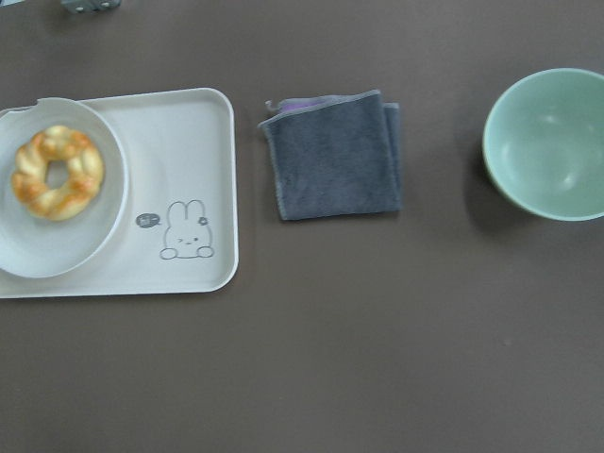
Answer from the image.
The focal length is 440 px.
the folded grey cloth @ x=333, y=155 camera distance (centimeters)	44
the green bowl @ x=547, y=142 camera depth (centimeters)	41
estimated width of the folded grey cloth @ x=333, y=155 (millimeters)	131
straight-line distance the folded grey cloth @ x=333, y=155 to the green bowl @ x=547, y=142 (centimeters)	20
